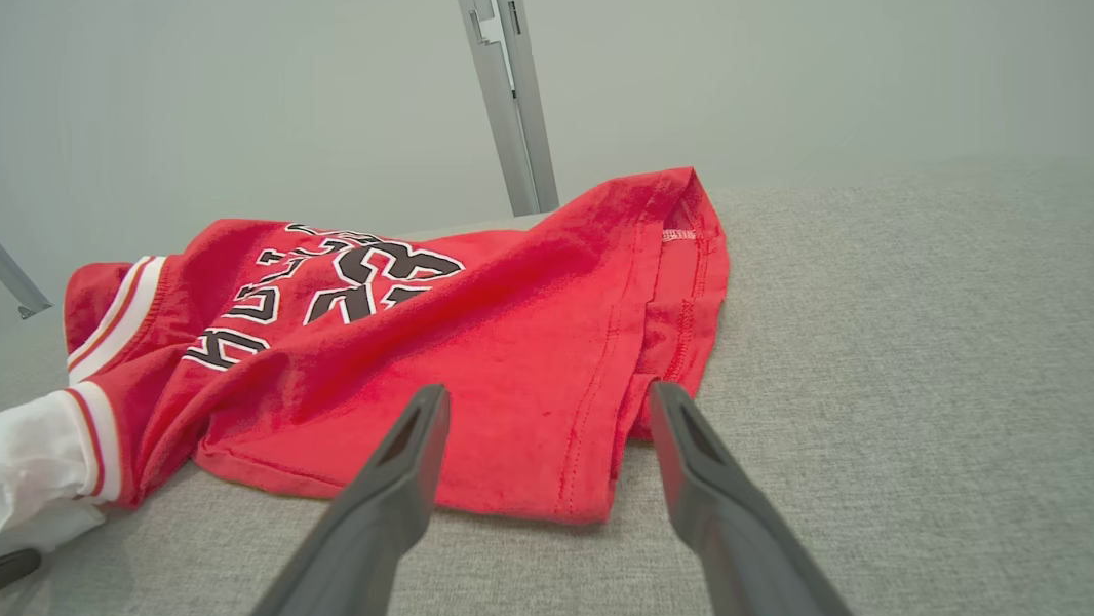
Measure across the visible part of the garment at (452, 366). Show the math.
Physical span ~ 31.3 cm
Edges: (23, 415), (714, 337)
Span in pixels = sqrt((714 - 23)**2 + (415 - 337)**2) = 695 px
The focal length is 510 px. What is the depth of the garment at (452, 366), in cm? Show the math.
Depth = focal length * physical span / span in pixels = 510 * 31.3 / 695 = 23.0 cm
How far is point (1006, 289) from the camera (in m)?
0.231
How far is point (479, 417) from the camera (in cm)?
21.1
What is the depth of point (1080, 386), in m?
0.182
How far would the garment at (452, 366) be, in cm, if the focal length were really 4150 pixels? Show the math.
Depth = focal length * physical span / span in pixels = 4150 * 31.3 / 695 = 186.9 cm
